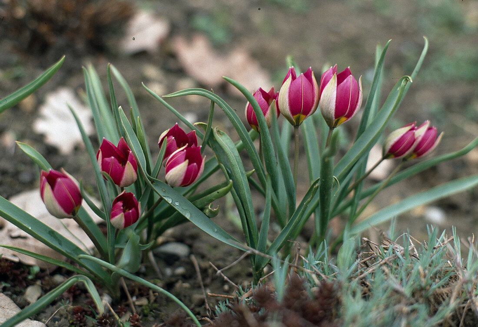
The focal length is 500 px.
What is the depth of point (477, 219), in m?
0.452
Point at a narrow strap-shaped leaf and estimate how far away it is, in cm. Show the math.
Position in the image: (98, 183)
Opposite edges: (68, 106), (113, 260)
Apparent size = √((113 − 68)² + (260 − 106)²) = 160 px
True size ≈ 8.9 cm
Distance = focal length × true size ÷ apparent size = 500 × 8.9 ÷ 160 = 27.8 cm
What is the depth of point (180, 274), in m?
0.349
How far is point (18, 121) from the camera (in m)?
0.432
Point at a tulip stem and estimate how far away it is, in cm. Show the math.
Position in the image: (377, 191)
Opposite edges: (350, 222), (404, 160)
Apparent size = √((404 − 350)² + (222 − 160)²) = 82 px
True size ≈ 5.3 cm
Distance = focal length × true size ÷ apparent size = 500 × 5.3 ÷ 82 = 32.3 cm
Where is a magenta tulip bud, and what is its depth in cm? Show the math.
Position in the image: (339, 96)
Opposite edges: (336, 65), (336, 126)
Apparent size = 126 − 65 = 61 px
True size ≈ 3.4 cm
Distance = focal length × true size ÷ apparent size = 500 × 3.4 ÷ 61 = 27.9 cm
